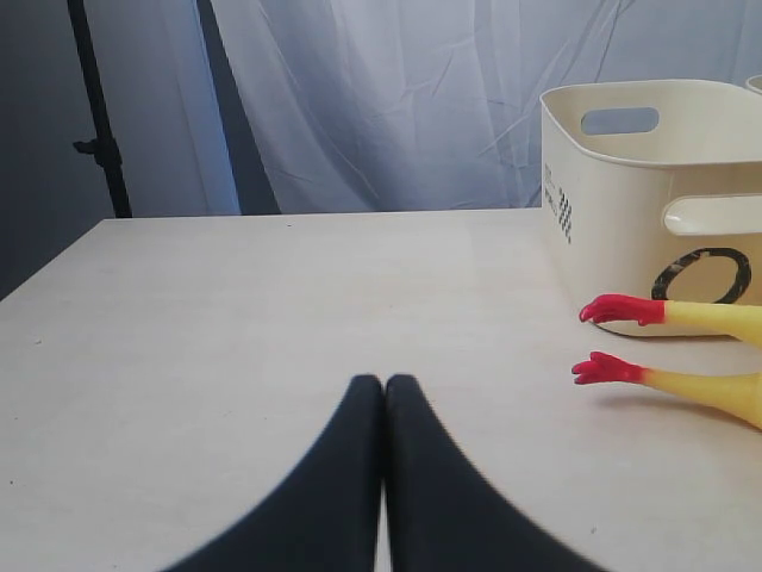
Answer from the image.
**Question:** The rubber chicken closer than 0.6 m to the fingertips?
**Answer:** Yep.

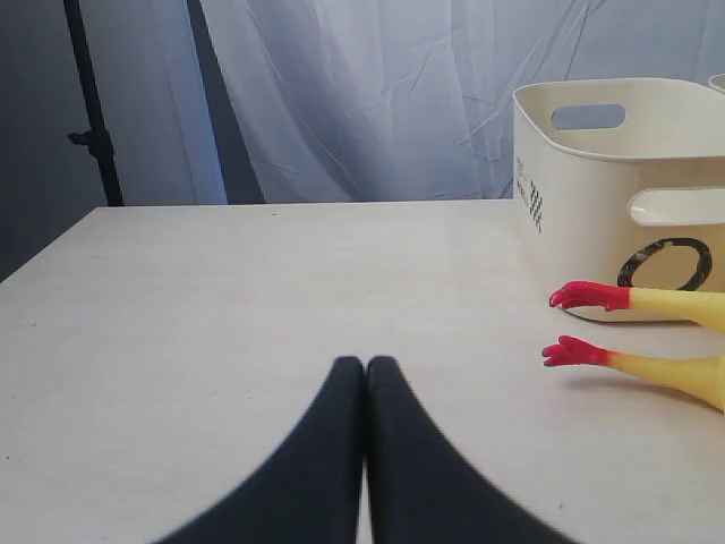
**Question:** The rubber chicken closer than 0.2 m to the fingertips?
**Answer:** Nope.

